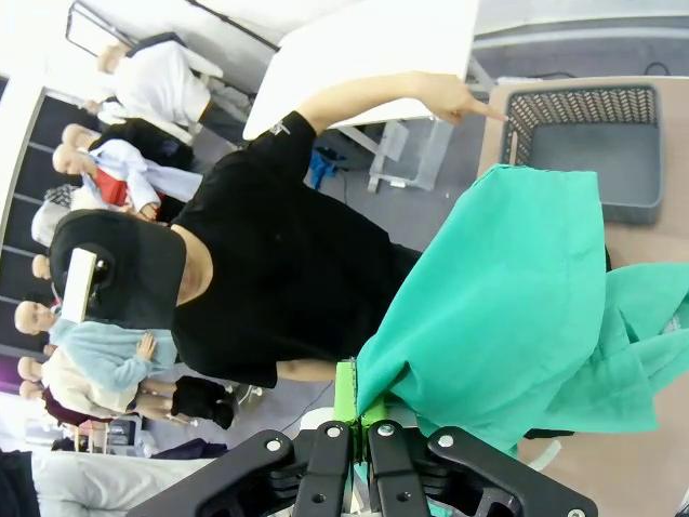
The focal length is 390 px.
Is the spot at pixel 229,409 further away from the camera than the spot at pixel 618,44?
(1) No
(2) Yes
Answer: 2
Could you work out the distance between the spot at pixel 61,60 and the spot at pixel 39,268?
(1) 4.38 metres
(2) 2.83 metres
Answer: 2
What is the distance between the camera and the spot at pixel 545,469?
(1) 0.57 metres
(2) 1.00 metres
Answer: 1
What's the distance to the spot at pixel 368,200 from the camera position?
(1) 2.37 metres
(2) 1.65 metres
Answer: 1
Find the depth of the spot at pixel 321,272.
(1) 0.75 metres
(2) 0.39 metres
Answer: 1
Assess if the spot at pixel 61,60 is at a larger distance from the camera than the spot at pixel 39,268.
(1) No
(2) Yes
Answer: 2
Give an estimate of the distance between the spot at pixel 321,272 and the spot at pixel 229,409.
(1) 2.66 metres
(2) 4.44 metres
Answer: 1
